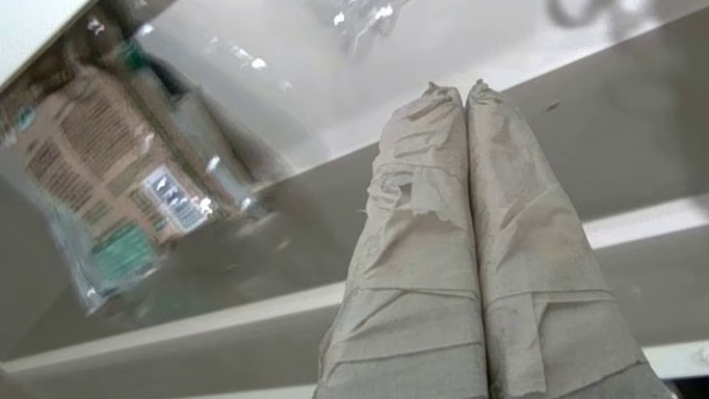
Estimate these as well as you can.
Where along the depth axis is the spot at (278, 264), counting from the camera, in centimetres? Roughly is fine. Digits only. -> 48
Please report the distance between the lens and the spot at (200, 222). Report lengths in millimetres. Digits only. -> 537
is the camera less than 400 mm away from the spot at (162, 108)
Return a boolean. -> false
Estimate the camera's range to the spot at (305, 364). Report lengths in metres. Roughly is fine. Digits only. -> 0.39
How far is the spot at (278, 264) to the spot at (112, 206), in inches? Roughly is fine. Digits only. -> 7
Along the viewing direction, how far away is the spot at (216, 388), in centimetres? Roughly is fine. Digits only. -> 43
